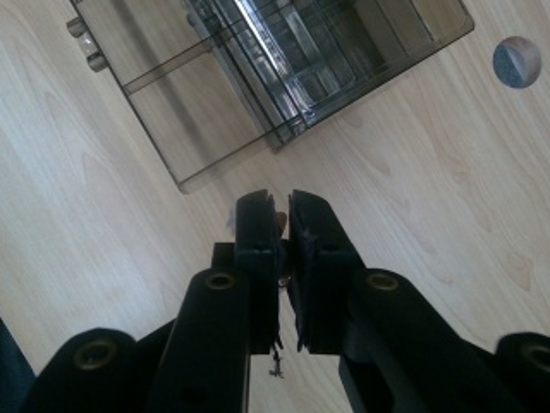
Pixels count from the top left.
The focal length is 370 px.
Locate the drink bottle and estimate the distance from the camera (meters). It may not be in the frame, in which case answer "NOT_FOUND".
NOT_FOUND
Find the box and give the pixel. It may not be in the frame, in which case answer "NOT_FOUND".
(265,69)
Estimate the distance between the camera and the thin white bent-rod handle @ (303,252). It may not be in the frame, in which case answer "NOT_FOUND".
NOT_FOUND
